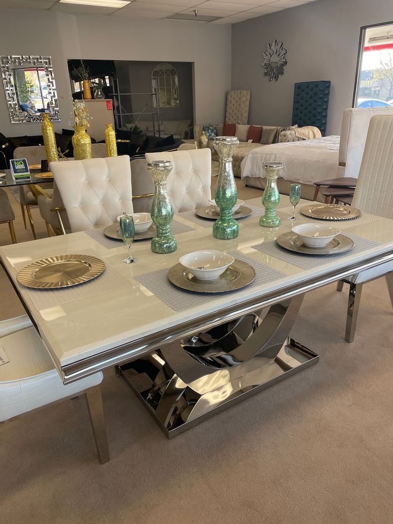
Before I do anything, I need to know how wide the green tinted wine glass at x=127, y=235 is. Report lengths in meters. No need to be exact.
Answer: 0.05
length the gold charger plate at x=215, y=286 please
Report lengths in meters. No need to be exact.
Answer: 0.30
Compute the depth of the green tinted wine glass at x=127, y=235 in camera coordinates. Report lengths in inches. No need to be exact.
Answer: 82
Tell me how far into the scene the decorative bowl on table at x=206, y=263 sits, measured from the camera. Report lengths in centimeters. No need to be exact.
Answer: 202
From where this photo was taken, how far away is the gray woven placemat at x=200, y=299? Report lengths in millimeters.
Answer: 1838
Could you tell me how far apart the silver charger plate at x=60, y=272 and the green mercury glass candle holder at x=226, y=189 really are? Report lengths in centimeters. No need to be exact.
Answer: 75
